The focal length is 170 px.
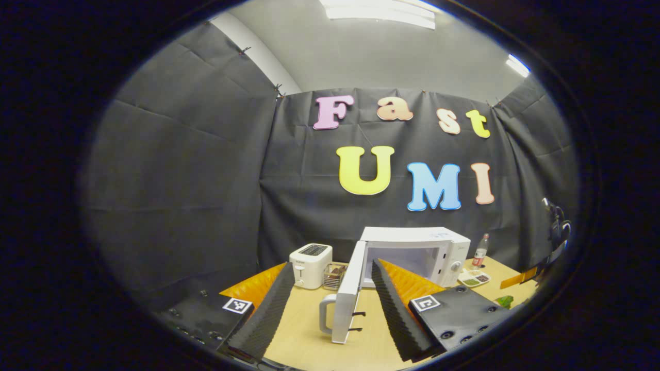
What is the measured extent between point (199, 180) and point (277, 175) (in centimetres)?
52.9

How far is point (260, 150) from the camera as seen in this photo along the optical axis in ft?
3.387

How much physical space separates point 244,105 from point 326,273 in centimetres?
117.4

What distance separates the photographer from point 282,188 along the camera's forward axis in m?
1.033

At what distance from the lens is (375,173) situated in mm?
951

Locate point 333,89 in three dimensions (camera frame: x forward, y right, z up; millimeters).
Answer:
(1177, 28, 956)

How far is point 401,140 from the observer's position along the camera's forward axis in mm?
954

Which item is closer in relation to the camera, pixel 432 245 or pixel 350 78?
pixel 432 245

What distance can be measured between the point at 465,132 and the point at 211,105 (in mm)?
1671

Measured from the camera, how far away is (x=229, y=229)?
2.475 feet

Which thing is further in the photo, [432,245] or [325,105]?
[325,105]

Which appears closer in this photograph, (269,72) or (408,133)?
(408,133)

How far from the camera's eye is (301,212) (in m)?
0.989

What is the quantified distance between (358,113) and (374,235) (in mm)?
929

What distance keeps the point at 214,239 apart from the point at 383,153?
110.3 cm

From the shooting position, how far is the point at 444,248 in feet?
1.571

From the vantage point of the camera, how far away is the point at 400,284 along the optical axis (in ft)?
0.294

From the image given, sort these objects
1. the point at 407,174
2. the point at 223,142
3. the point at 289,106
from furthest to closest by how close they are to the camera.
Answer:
the point at 289,106 > the point at 407,174 > the point at 223,142

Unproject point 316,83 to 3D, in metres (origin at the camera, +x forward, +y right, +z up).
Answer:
(2.440, -0.250, 2.187)

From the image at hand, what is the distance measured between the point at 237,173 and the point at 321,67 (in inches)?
97.79

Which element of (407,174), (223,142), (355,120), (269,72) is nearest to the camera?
(223,142)

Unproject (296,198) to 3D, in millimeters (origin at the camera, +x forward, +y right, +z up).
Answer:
(1012, -211, -73)

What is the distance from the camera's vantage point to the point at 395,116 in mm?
993
